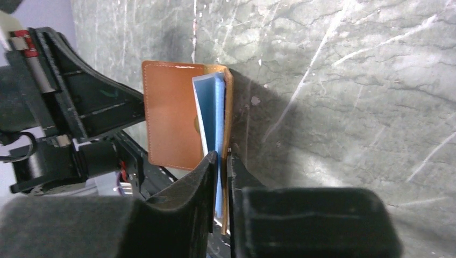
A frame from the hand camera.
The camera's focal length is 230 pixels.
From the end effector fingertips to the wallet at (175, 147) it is 9.3cm.
